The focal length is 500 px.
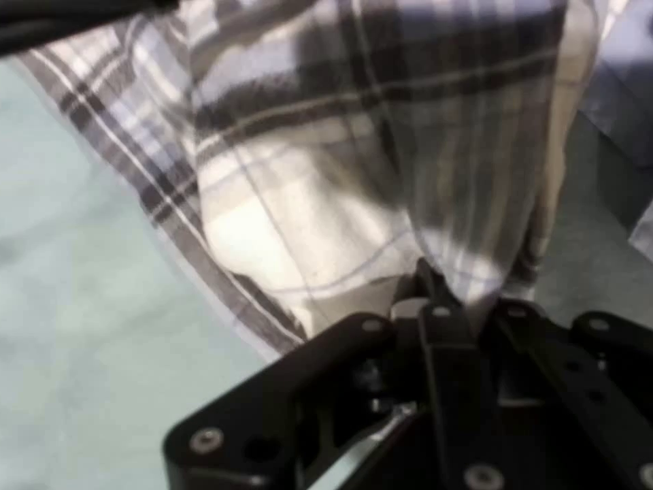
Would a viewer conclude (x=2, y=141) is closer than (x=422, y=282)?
No

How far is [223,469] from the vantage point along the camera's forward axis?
83 millimetres

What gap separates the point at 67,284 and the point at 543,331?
19.4 cm

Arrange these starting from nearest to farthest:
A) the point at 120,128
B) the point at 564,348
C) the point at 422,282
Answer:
the point at 564,348, the point at 422,282, the point at 120,128

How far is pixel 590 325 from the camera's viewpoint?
0.381 ft

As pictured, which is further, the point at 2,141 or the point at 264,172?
the point at 2,141

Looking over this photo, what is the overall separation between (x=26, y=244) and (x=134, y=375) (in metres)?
0.07

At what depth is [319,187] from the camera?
16.2 cm

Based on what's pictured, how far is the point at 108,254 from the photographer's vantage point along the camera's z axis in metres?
0.22

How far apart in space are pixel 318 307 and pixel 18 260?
143mm

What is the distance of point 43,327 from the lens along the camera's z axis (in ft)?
0.75

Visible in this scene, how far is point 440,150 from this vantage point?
0.494 ft

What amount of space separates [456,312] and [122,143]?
0.483 ft

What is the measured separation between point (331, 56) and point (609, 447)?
136 millimetres

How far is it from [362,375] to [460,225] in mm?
55

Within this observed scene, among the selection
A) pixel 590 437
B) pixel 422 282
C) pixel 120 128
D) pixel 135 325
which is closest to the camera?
pixel 590 437

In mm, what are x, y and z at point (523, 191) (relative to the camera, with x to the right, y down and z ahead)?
(57, -16, 141)

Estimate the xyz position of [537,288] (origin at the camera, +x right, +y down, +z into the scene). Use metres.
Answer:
(0.085, 0.017, 0.195)

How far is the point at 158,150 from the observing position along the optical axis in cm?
20.1

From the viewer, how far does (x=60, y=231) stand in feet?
0.72

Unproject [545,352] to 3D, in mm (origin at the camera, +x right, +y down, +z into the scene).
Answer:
(45, 22, 100)

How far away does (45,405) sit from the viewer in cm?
23.4

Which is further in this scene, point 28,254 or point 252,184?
point 28,254
